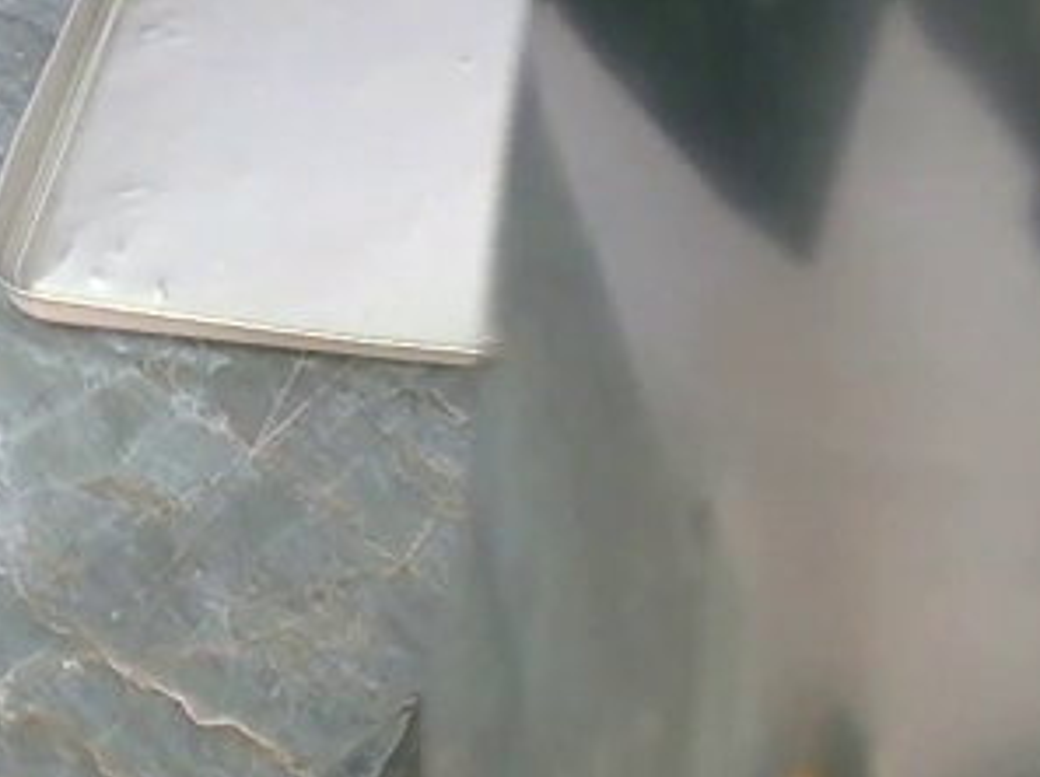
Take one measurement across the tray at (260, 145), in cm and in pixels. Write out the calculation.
True span ~ 12.7 cm
Edge pixels: (47, 64), (501, 128)
Span in pixels = sqrt((501 - 47)**2 + (128 - 64)**2) = 458 px
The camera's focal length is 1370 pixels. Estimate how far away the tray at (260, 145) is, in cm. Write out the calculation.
Depth = focal length * true span / span in pixels = 1370 * 12.7 / 458 = 38.0 cm
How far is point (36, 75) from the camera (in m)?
0.386
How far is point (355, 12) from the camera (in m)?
0.403
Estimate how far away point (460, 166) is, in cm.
37.5
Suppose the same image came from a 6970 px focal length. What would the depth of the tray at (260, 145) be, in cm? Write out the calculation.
Depth = focal length * true span / span in pixels = 6970 * 12.7 / 458 = 193.3 cm
